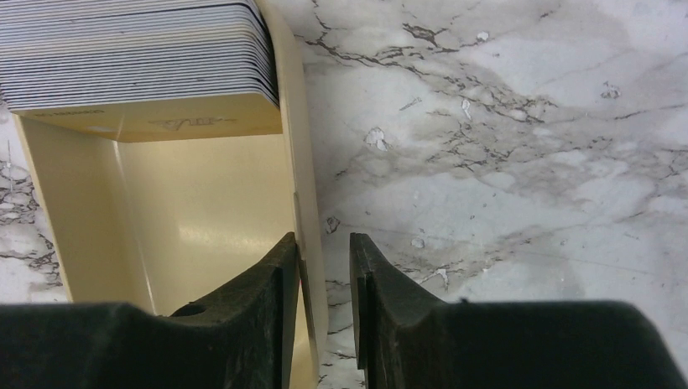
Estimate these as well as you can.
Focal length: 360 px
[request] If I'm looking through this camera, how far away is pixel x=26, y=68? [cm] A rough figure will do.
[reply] 11 centimetres
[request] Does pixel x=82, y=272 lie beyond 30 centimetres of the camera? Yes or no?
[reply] No
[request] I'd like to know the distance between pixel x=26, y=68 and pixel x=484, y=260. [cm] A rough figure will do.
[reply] 19 centimetres
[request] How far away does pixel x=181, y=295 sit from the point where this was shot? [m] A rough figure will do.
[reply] 0.19 metres
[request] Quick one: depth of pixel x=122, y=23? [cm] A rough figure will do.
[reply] 11 centimetres
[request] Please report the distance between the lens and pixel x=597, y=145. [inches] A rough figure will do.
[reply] 6 inches
